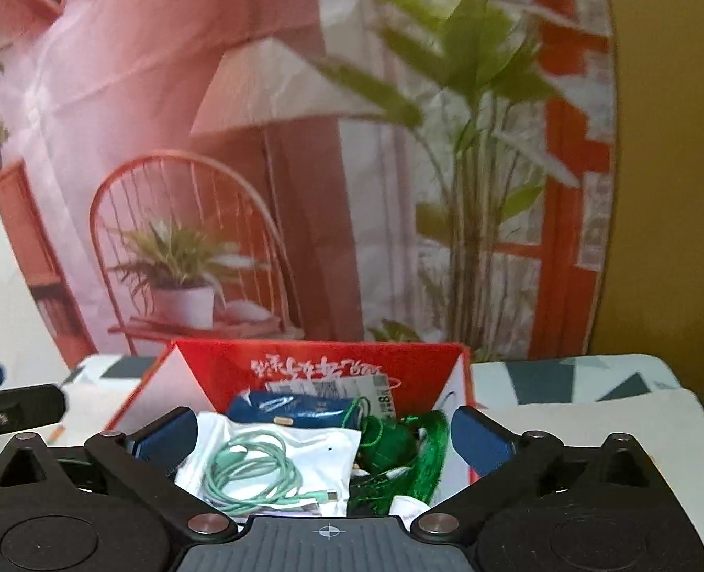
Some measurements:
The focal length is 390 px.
Input: How far off is the point at (275, 461) from whoever took this picture?
(A) 522 millimeters
(B) 309 millimeters
Output: (B) 309 millimeters
Input: Is the point at (18, 459) nearer the camera than the point at (584, 271) is?
(A) Yes
(B) No
Output: (A) Yes
Input: Depth check: is the point at (378, 498) in front of the point at (24, 500) from the camera's point of view?
(A) Yes
(B) No
Output: (B) No
